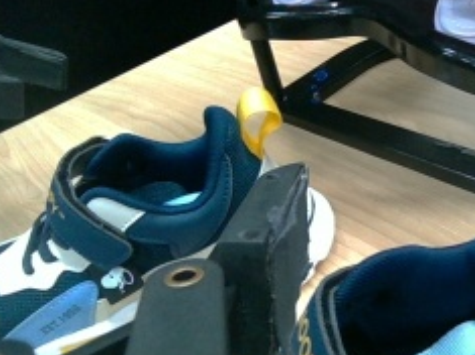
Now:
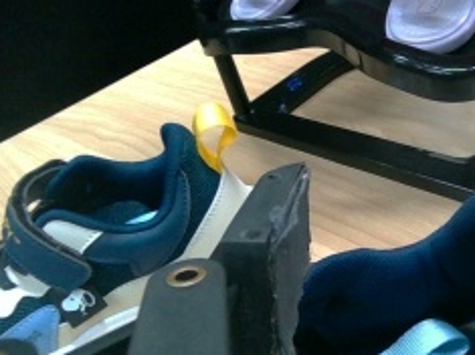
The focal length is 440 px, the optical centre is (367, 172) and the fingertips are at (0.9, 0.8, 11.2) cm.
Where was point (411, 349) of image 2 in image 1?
[454, 351]
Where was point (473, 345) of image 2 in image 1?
out of view
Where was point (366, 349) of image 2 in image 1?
[407, 347]
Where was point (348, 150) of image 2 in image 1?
[382, 142]
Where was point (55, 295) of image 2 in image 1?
[95, 271]
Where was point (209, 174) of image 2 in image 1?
[250, 160]
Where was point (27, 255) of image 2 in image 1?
[70, 230]
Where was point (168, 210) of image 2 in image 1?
[210, 194]
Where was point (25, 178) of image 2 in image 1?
[69, 153]
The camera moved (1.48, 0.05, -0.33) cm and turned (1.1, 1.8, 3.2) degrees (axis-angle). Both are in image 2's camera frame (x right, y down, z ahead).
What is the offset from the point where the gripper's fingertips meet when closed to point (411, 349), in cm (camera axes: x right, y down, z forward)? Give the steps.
Match in image 1: (454, 351)
Lens distortion: small
Corrected for the turn = (454, 351) rotated by (-1.1, -1.8, -3.2) degrees = (450, 355)
Parallax in x = 450 - 411 = 39 px
Pixels from centre = 450 - 367 = 83 px
Depth = (focal length * move right - pixels from centre * move ahead) / parallax = (440 * 1.48 - 83 * (-0.33)) / 39 = (651.2 - (-27.39)) / 39 = 678.59 / 39 = 17.4 cm
Right of the camera = (x - centre x) * depth / focal length = (411 - 367) * 17.4 / 440 = 1.7 cm
Down from the camera = (y - centre y) * depth / focal length = (349 - 172) * 17.4 / 440 = 7.0 cm
Offset = (right, down, depth) - fingertips = (1.7, 7.0, 17.4) - (0.9, 0.8, 11.2) = (0.8, 6.2, 6.2) cm
If I closed now, would that point be between the fingertips? no
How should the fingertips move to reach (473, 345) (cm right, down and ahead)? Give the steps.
Match in image 1: out of view, so can't triangulate
Depth ~ 18.5 cm
Right of the camera = (x - centre x) * depth / focal length = (473 - 367) * 18.5 / 440 = 4.5 cm
Down from the camera = (y - centre y) * depth / focal length = (345 - 172) * 18.5 / 440 = 7.3 cm
Offset = (right, down, depth) - fingertips = (4.5, 7.3, 18.5) - (0.9, 0.8, 11.2) = (3.6, 6.5, 7.3) cm
If I closed now, would that point be between the fingertips? no
